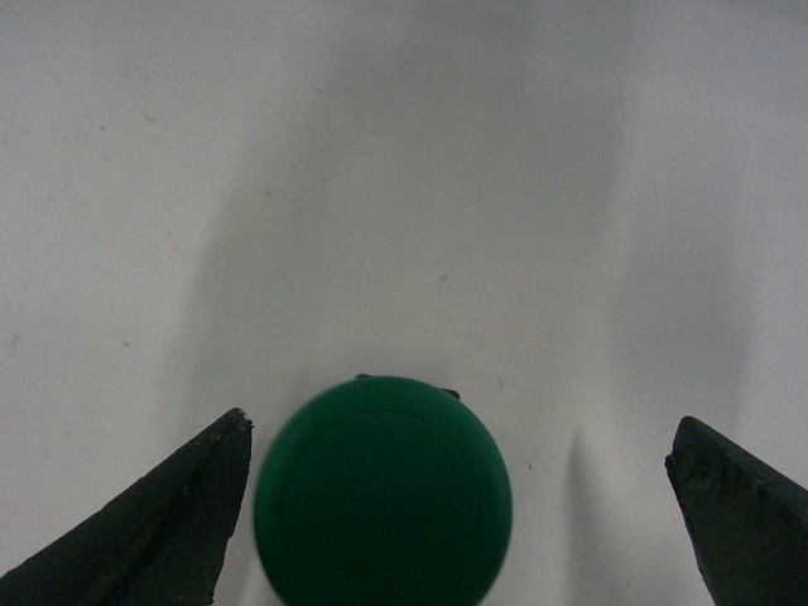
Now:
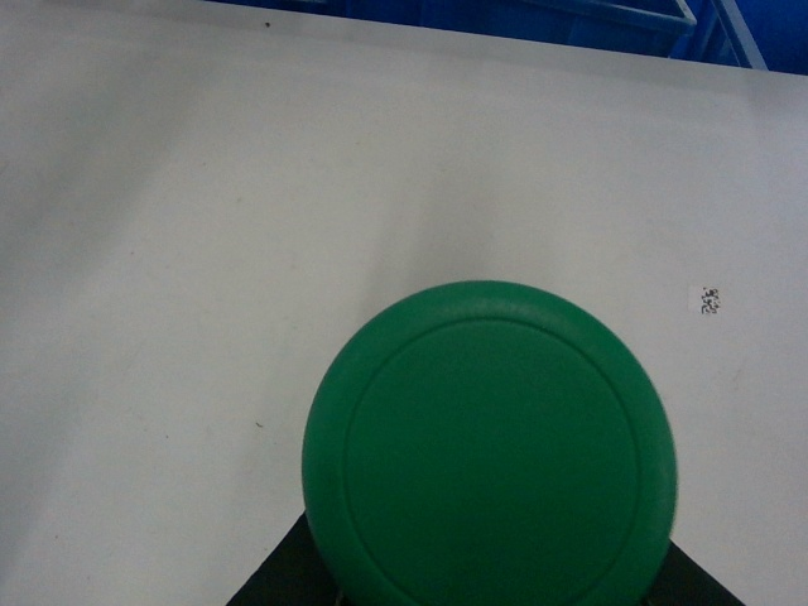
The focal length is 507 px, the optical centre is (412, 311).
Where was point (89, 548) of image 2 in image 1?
out of view
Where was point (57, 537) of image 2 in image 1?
out of view
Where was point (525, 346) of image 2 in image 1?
moved
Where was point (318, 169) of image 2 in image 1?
[177, 246]
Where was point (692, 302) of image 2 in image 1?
out of view
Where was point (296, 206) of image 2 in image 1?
[125, 347]
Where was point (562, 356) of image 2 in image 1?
moved
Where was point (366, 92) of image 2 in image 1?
[290, 27]
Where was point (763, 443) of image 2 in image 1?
out of view
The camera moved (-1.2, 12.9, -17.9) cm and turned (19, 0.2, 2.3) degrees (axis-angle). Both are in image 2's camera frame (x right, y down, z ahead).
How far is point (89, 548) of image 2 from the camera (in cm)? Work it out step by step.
In image 1: out of view, so can't triangulate
Depth by eye ≈ 21.6 cm
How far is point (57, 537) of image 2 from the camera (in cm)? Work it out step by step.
In image 1: out of view, so can't triangulate
Depth by eye ≈ 21.9 cm
